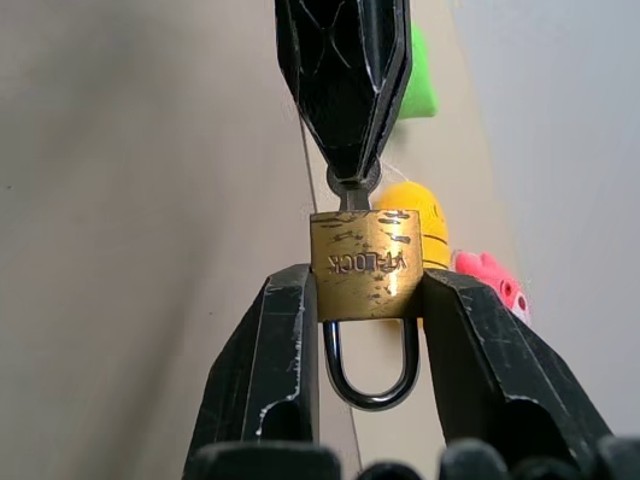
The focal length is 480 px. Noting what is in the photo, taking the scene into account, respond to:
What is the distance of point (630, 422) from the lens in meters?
0.47

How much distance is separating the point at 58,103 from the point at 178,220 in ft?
0.20

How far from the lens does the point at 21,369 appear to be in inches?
5.67

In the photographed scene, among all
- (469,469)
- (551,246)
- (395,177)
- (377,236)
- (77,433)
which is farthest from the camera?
(551,246)

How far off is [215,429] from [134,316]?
0.13 meters

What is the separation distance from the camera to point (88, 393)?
156 mm

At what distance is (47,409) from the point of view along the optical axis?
0.15 m

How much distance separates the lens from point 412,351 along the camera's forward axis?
0.10 metres

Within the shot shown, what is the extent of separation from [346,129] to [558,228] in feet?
1.65

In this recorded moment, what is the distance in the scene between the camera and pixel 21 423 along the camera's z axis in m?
0.14

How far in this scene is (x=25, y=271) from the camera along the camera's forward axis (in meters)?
0.15

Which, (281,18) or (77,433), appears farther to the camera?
(77,433)

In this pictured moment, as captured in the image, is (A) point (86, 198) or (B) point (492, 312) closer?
(B) point (492, 312)

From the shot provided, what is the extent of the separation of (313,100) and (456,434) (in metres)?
0.07

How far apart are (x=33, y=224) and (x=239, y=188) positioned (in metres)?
0.10

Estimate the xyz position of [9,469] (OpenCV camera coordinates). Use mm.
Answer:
(-88, 65, 134)

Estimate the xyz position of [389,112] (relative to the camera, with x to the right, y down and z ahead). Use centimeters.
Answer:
(1.6, -2.9, 11.0)

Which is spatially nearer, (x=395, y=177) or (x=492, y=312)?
(x=492, y=312)

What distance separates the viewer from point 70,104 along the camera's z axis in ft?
0.61

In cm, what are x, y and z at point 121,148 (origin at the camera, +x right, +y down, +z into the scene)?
(-8.0, -3.6, 19.4)

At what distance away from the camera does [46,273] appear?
6.25 inches

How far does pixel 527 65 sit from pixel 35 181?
22.60 inches

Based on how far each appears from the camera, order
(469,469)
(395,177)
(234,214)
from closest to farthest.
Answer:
(469,469)
(234,214)
(395,177)
